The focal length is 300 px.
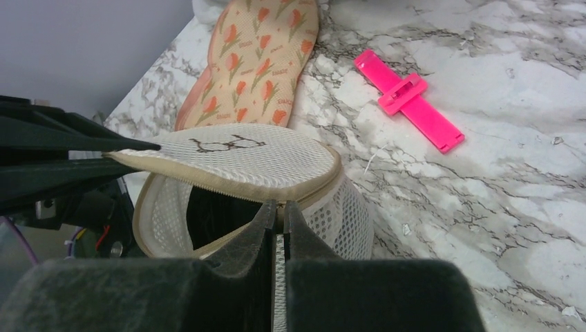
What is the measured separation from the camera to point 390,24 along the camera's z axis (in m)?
0.38

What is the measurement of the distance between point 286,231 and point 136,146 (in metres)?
0.12

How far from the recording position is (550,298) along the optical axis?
0.22 m

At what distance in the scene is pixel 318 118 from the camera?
14.79 inches

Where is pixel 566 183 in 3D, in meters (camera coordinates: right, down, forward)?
(0.216, 0.012, 0.235)

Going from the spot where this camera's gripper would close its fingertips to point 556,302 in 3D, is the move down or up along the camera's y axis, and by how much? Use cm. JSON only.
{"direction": "down", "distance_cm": 7.9}

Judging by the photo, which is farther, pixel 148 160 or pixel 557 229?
pixel 557 229

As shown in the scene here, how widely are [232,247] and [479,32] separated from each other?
0.36 m

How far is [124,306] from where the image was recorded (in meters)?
0.03

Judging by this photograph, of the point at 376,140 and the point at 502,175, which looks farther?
the point at 376,140

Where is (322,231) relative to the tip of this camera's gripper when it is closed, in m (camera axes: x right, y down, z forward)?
(0.022, 0.018, 0.022)

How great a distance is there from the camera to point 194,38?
595 millimetres

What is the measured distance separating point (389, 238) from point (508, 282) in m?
0.10

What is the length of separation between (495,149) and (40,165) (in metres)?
0.34

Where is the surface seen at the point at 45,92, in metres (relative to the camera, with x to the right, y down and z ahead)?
(-0.506, -0.153, 0.598)

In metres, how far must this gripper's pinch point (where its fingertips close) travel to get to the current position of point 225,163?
0.05

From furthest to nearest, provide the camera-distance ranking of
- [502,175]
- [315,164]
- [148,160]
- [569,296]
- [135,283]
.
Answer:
[502,175] > [569,296] > [315,164] > [148,160] > [135,283]

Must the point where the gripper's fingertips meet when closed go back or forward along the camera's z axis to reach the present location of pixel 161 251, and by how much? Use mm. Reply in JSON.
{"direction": "forward", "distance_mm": 45}

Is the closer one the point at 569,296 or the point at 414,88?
the point at 569,296

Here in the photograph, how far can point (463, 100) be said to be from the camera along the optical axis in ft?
0.98

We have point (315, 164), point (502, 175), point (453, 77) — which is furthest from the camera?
point (453, 77)

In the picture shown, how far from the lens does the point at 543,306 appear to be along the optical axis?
8.53 inches

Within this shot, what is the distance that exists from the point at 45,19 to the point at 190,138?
56.1 cm

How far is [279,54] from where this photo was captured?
0.41 m

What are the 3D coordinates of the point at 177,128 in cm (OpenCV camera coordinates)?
(-18.8, -6.2, 47.4)

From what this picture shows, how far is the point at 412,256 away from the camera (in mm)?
269

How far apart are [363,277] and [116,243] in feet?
1.77
